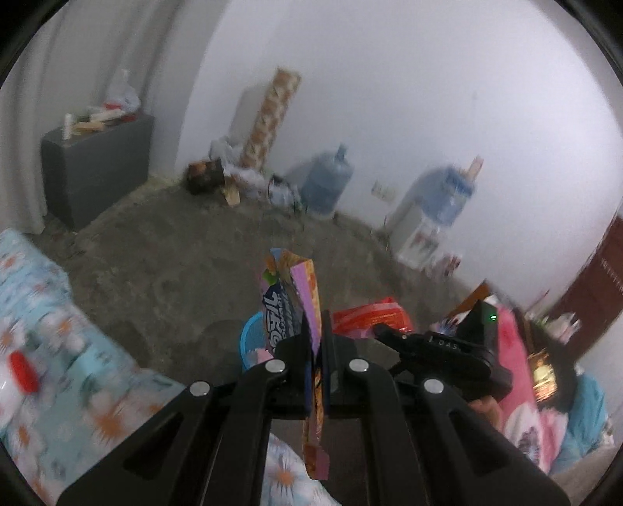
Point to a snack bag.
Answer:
(290,300)

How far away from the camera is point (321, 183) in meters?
1.477

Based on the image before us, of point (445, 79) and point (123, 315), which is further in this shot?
point (445, 79)

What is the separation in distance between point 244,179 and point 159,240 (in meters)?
0.642

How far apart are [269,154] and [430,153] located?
1.130m

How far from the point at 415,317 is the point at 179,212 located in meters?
1.368

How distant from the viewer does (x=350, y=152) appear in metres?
1.494

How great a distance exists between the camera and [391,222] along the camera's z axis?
5.705 ft

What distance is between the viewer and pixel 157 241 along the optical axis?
858mm

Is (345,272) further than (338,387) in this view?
Yes

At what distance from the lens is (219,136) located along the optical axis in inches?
53.93

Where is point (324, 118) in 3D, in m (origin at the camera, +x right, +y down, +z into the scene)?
(0.081, -0.938, 1.388)

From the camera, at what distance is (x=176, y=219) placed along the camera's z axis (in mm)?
995

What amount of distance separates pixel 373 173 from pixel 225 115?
1085mm

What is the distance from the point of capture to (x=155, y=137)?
102.3cm

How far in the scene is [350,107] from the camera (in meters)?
1.316

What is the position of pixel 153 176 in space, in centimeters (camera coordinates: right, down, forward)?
(-94.4, -49.8, 114.0)
